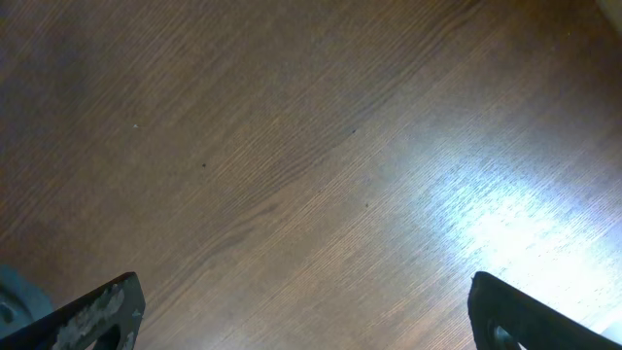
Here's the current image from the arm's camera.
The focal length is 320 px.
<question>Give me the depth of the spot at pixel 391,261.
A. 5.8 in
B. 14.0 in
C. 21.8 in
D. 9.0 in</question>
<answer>B</answer>
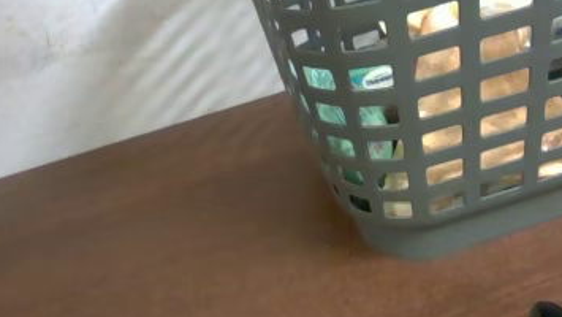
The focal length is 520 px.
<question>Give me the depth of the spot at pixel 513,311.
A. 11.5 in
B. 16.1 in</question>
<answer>A</answer>
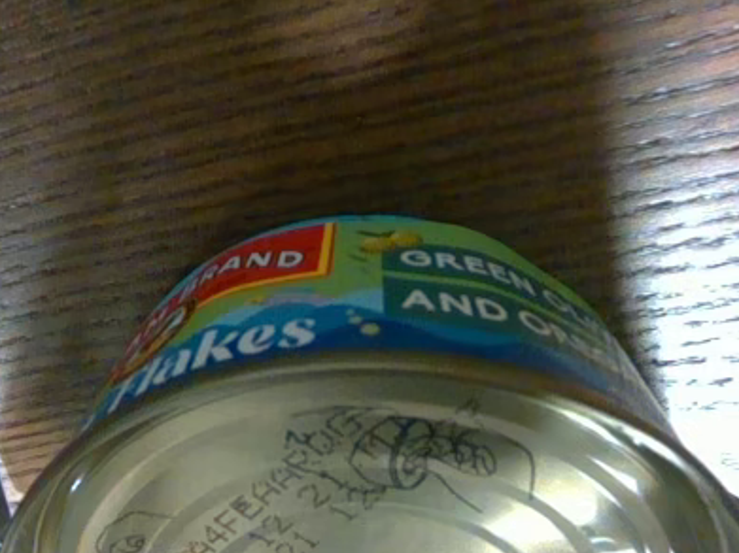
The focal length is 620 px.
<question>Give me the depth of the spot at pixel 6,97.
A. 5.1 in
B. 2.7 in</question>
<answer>B</answer>
